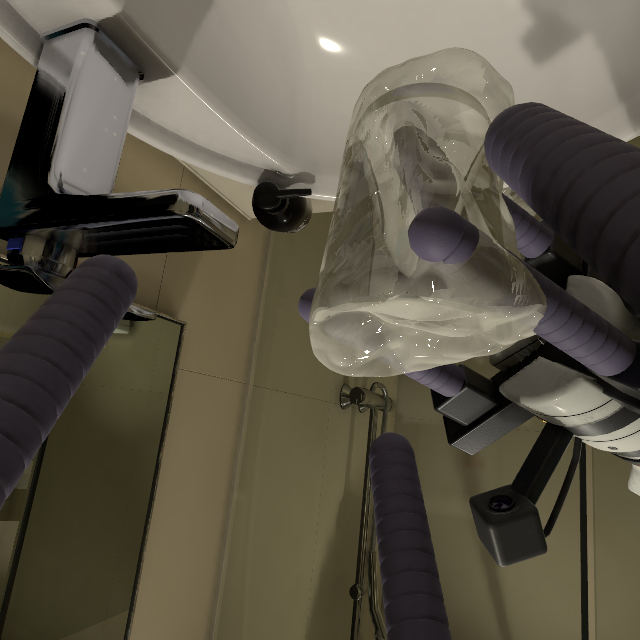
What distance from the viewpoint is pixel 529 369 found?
210 mm

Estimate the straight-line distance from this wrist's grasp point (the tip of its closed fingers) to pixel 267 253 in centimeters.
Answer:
65.9

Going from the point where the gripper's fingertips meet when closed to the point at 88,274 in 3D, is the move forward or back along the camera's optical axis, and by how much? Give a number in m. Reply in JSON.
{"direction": "back", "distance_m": 0.025}

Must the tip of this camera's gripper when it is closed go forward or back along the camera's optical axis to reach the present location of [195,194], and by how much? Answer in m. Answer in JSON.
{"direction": "forward", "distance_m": 0.083}

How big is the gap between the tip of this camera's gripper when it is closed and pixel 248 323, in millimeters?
612

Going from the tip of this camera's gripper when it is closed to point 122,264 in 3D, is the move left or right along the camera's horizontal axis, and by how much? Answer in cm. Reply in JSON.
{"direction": "left", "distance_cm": 5.9}

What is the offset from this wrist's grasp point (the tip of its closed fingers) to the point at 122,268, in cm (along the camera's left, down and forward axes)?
(5.9, -0.9, -1.7)

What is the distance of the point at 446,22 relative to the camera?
361 millimetres

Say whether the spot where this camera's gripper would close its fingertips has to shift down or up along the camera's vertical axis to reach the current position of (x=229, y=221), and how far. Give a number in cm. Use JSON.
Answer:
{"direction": "up", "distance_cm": 4.9}

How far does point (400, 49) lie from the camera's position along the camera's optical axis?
1.277 feet

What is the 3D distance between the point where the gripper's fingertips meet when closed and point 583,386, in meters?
0.12

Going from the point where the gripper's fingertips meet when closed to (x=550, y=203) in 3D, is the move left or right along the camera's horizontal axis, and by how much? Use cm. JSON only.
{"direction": "right", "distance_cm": 3.4}

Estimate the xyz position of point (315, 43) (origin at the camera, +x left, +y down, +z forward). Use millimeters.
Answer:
(4, -243, 398)

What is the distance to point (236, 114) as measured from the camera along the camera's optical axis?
387 mm

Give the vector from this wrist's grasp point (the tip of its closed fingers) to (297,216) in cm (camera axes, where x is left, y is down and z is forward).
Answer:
(3.0, -11.3, 37.6)

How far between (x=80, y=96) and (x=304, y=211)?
27.4cm

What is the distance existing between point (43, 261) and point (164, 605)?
0.50m

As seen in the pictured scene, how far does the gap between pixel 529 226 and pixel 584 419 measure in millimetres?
92

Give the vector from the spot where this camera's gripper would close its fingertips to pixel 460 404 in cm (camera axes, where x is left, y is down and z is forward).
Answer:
(-6.8, 4.9, 9.3)

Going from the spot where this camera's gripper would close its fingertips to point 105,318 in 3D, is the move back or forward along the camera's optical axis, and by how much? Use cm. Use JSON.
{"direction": "back", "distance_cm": 3.1}
